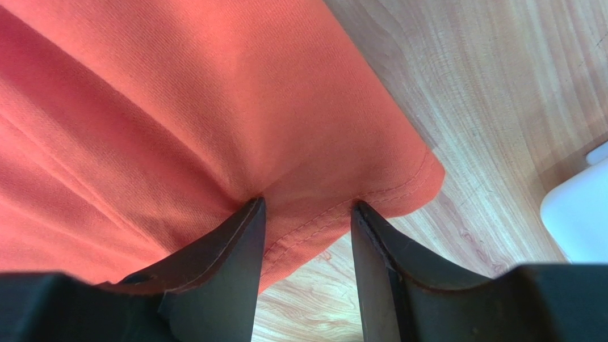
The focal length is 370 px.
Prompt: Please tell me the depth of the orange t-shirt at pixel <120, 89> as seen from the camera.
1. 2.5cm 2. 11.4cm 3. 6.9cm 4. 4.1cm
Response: 2

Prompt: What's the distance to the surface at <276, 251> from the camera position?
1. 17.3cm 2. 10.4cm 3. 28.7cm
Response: 1

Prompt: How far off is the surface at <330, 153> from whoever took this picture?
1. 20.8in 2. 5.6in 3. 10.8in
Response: 2

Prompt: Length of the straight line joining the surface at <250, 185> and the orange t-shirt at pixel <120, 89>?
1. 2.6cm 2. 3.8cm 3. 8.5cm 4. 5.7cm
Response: 4

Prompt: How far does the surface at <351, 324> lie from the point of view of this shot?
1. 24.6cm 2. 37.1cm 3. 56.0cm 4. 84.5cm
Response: 1

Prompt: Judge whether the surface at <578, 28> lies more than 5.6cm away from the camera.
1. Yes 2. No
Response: 1

